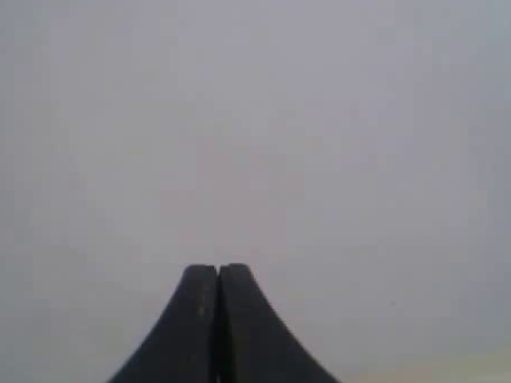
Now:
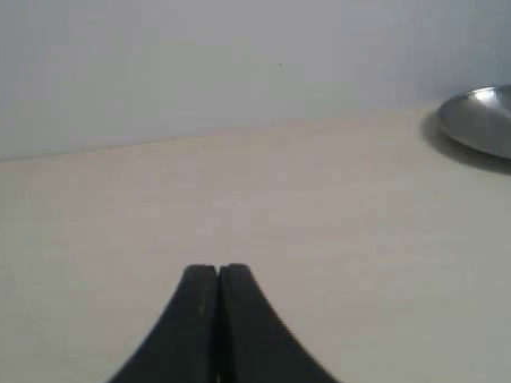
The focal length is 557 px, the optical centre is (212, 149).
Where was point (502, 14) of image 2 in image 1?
out of view
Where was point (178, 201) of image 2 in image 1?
out of view
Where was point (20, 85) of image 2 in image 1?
hidden
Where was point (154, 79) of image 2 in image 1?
hidden
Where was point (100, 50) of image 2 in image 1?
hidden
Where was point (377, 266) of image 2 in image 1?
out of view
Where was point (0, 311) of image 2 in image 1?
out of view
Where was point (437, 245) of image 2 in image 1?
out of view
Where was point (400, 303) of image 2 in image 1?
out of view
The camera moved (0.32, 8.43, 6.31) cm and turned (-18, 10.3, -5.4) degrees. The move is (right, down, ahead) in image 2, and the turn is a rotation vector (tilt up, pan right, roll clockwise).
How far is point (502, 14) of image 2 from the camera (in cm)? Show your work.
Match in image 1: out of view, so can't triangulate
Estimated depth ≈ 62.9 cm
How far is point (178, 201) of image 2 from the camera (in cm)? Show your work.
Match in image 1: out of view, so can't triangulate
Estimated depth ≈ 55.2 cm
